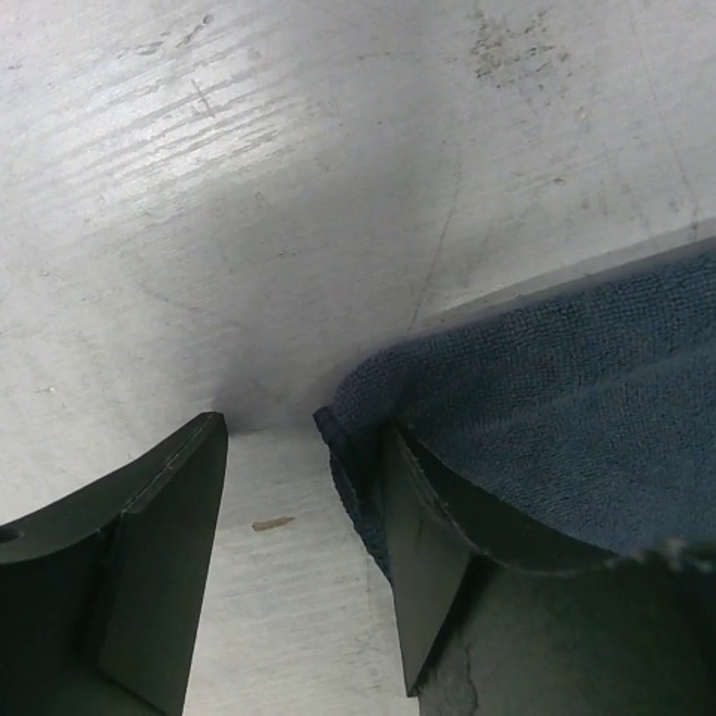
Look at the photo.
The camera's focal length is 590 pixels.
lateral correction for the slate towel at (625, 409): right
